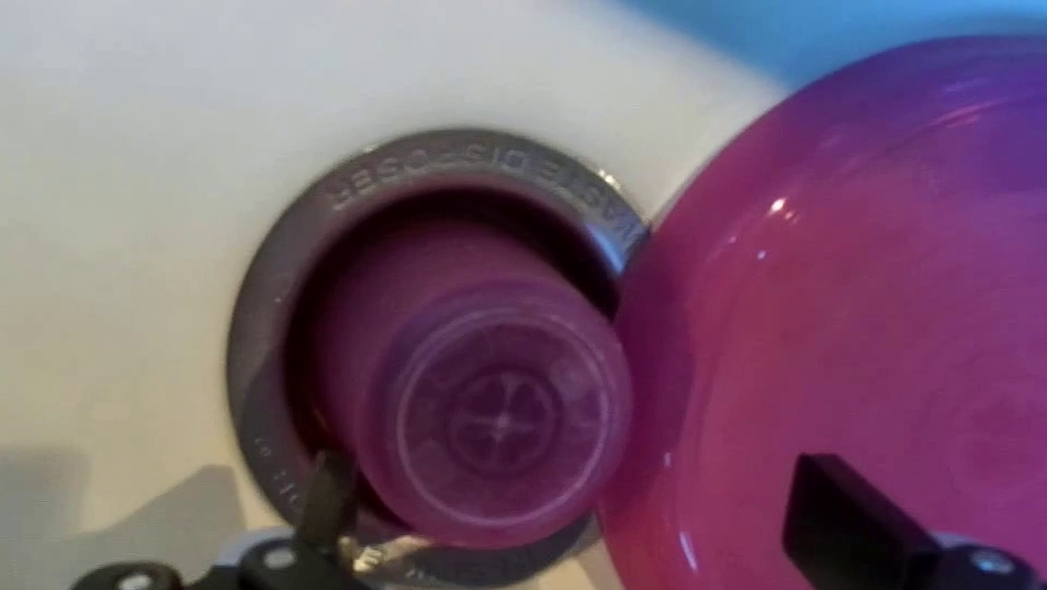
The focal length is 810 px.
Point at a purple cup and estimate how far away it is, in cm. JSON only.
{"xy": [472, 380], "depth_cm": 15.5}
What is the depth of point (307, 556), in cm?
11.7
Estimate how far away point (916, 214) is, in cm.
19.0
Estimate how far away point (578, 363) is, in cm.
15.7
